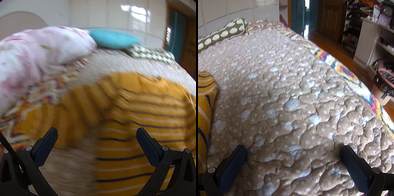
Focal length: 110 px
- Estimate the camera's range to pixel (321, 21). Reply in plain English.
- Around 93.1 inches.
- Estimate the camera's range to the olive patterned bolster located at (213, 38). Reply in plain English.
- Around 17.1 inches.
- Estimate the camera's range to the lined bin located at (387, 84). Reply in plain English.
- Around 26.8 inches.
